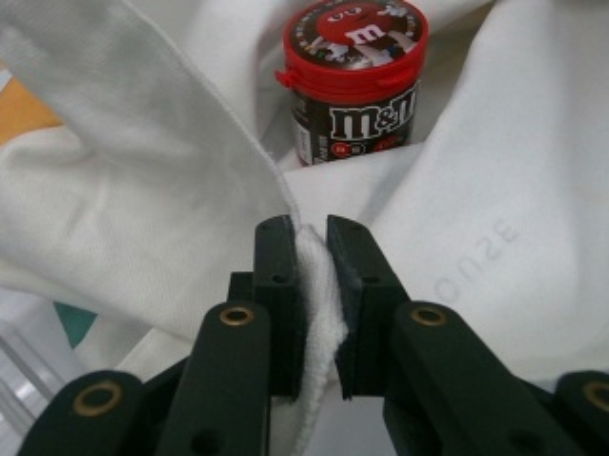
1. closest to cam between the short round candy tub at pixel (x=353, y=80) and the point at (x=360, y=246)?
the point at (x=360, y=246)
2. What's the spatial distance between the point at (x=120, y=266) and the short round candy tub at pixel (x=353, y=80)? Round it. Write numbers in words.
twelve centimetres
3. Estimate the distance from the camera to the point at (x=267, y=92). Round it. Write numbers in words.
twenty-three centimetres
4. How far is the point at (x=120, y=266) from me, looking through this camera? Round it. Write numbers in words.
thirteen centimetres
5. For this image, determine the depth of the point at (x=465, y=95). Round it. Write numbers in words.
eighteen centimetres
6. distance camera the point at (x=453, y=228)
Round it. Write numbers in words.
seventeen centimetres
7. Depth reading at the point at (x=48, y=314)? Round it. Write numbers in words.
nineteen centimetres
